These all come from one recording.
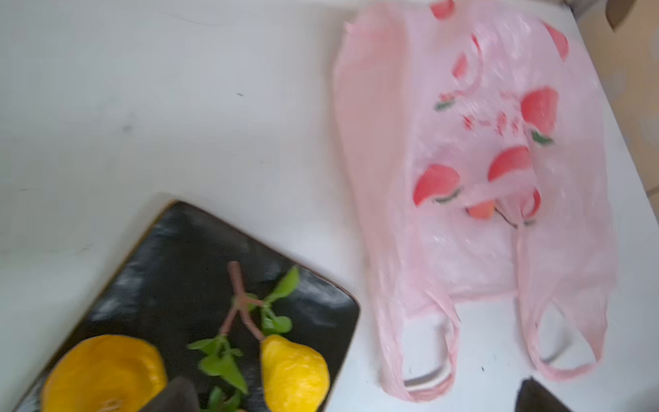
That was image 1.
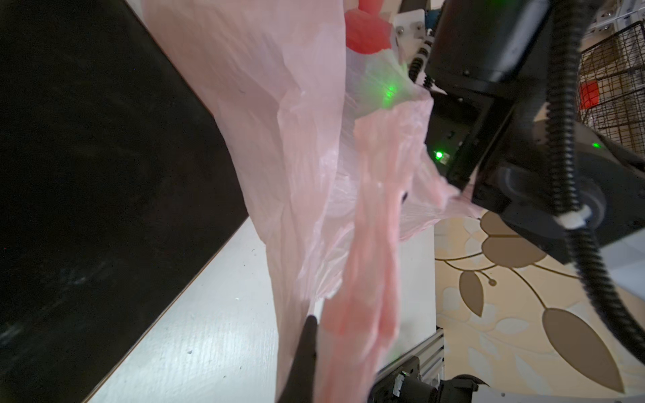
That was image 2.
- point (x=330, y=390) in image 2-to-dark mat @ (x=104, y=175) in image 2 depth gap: 3.2 inches
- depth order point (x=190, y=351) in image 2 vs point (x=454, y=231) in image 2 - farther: point (x=454, y=231) in image 2
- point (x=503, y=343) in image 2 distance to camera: 22.2 inches
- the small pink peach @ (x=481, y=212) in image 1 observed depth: 15.7 inches
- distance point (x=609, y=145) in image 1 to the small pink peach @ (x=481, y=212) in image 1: 14.4 inches
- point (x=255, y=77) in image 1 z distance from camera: 15.5 inches
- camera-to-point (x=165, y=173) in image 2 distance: 6.5 inches
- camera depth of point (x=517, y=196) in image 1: 15.1 inches
